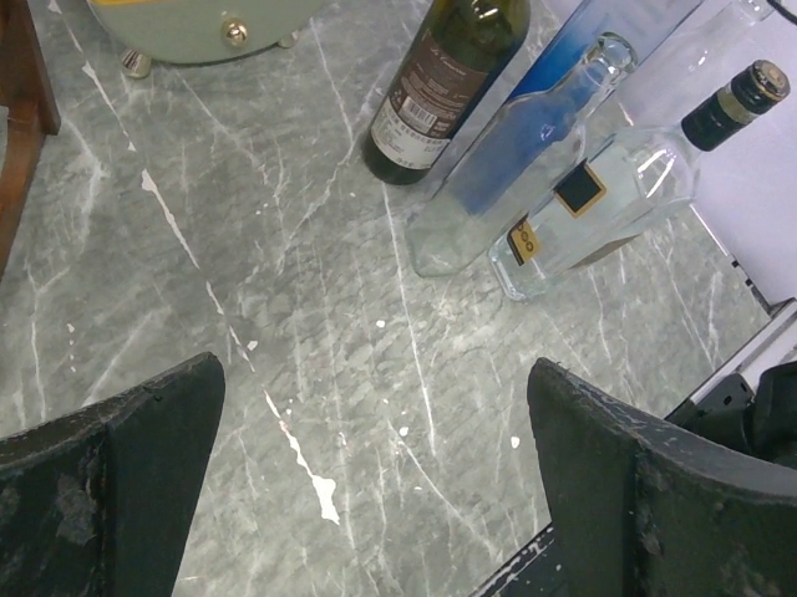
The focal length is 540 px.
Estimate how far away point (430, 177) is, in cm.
56.0
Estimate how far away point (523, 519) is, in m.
0.456
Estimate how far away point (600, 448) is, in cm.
9.8
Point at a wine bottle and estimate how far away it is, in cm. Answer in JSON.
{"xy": [450, 233], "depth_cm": 49.0}
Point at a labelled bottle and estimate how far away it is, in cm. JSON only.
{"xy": [468, 40], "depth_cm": 38.1}
